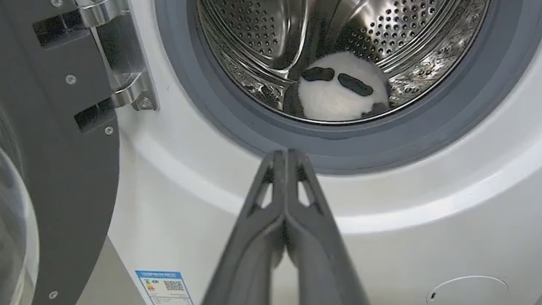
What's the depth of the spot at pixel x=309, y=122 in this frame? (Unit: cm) 47.3 centimeters
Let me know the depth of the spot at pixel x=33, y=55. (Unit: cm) 25.6 centimeters
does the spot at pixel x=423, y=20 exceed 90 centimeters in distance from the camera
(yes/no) no
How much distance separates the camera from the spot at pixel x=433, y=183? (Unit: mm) 405 millimeters
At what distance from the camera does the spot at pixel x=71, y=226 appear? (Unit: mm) 324 millimeters
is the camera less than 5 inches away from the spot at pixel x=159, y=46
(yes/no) no
